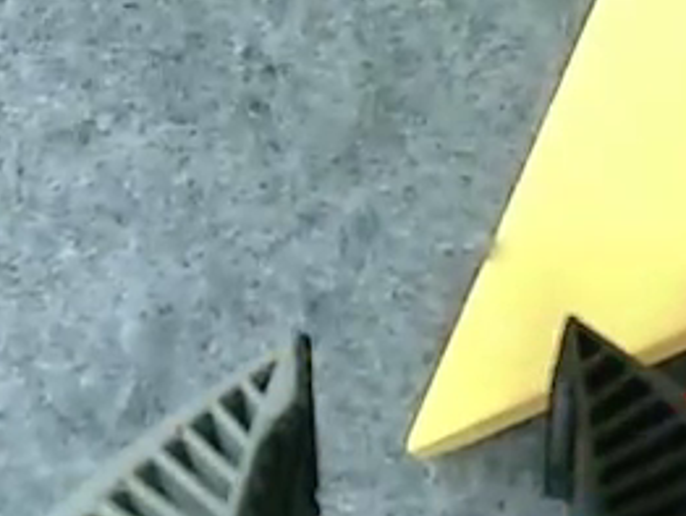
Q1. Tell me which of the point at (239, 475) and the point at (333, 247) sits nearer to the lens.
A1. The point at (239, 475)

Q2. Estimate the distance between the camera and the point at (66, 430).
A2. Around 186 mm

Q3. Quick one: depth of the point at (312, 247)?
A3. Around 181 mm

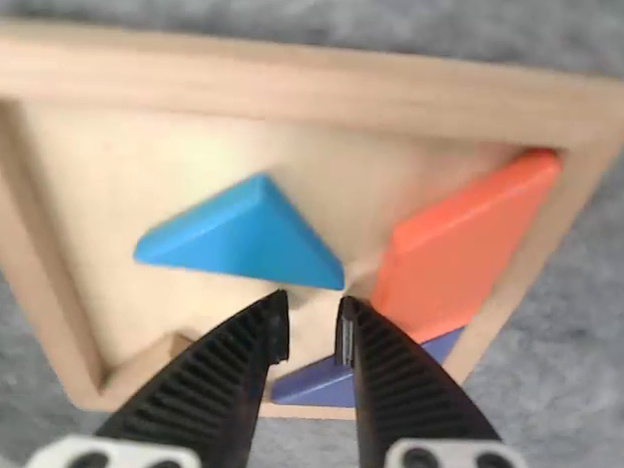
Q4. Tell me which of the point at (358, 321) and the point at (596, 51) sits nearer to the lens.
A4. The point at (596, 51)

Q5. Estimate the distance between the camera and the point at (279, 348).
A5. Around 119 mm

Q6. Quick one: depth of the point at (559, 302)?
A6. Around 122 mm

